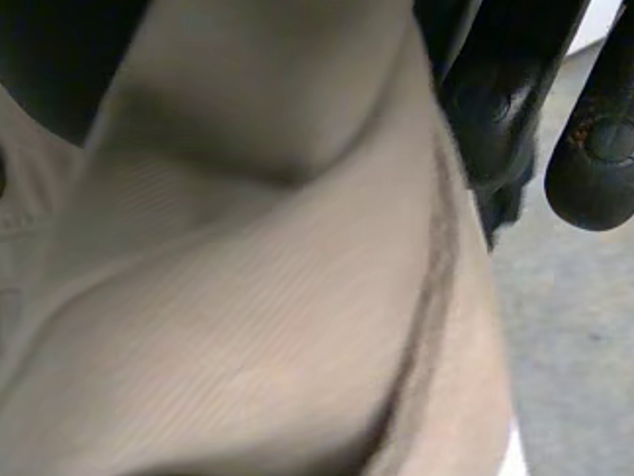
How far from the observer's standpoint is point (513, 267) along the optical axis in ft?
2.798

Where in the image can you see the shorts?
(231, 332)

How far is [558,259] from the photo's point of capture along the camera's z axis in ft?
2.698

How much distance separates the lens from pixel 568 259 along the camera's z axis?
32.10 inches

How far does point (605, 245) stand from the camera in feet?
2.606
